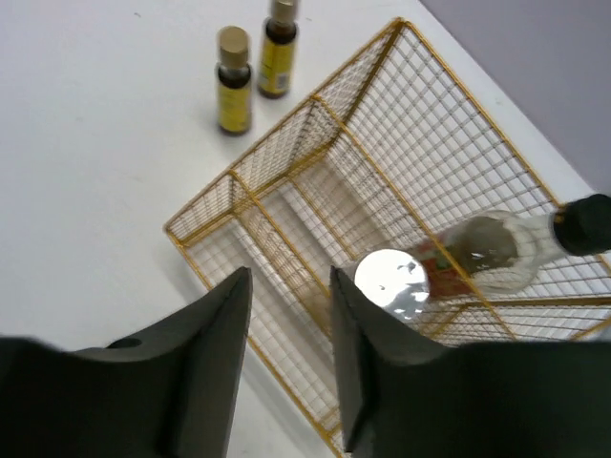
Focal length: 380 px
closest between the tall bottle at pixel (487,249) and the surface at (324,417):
the tall bottle at pixel (487,249)
